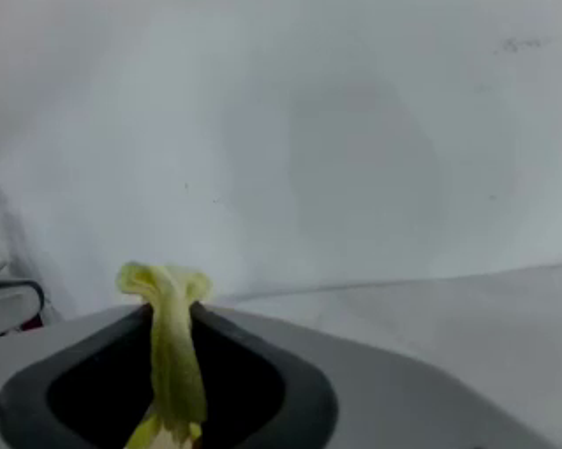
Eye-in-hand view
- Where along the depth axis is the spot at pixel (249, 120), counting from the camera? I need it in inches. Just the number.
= 16.5
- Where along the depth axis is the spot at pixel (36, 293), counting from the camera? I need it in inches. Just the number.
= 5.4
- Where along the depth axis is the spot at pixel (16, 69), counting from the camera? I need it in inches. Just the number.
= 20.2
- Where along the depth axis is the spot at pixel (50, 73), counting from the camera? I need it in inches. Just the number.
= 18.9
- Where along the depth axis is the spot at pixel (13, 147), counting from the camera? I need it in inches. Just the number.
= 27.4
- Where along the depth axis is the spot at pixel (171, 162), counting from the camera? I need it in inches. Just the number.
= 19.5
